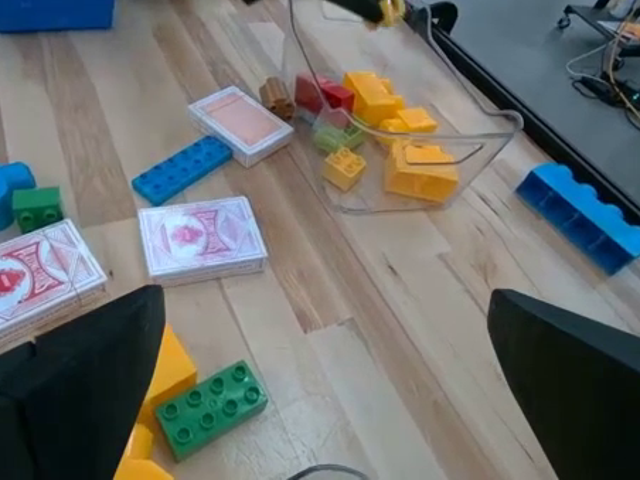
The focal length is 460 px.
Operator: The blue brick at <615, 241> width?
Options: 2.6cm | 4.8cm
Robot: 4.8cm
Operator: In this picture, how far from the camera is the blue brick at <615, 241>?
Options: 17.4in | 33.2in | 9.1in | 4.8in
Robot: 17.4in
